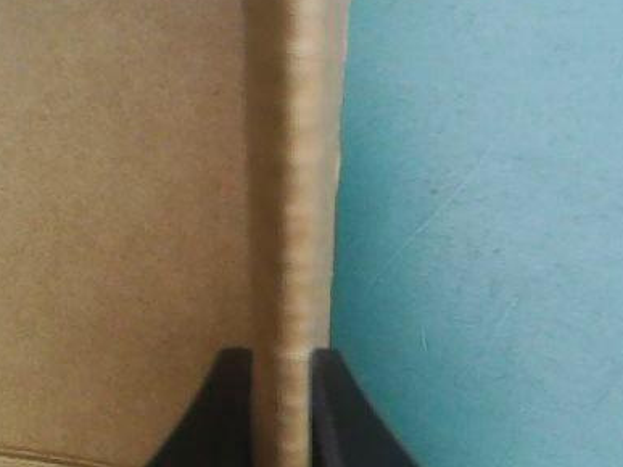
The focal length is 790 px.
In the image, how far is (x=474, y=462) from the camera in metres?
0.294

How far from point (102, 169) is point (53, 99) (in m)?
0.017

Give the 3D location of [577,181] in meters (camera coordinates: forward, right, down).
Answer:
(0.302, 0.099, -0.020)

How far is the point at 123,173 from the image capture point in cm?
15.6

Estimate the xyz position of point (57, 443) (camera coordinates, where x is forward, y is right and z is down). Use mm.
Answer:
(176, -56, 46)

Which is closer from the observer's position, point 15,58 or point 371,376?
point 15,58

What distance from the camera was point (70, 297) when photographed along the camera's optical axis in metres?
0.165

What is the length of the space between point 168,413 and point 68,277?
0.119 ft

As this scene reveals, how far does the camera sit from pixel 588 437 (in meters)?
0.291

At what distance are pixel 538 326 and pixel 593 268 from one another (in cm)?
2.9

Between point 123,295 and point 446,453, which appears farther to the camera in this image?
point 446,453

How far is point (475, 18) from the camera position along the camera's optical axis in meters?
0.314

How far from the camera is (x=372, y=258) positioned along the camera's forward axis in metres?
0.305

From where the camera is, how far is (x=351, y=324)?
30.3 centimetres

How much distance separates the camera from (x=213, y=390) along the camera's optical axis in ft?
0.339

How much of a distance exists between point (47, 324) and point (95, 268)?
1.8 cm

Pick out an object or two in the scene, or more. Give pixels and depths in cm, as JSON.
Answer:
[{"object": "teal-green cover", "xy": [532, 171], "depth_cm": 30.4}]
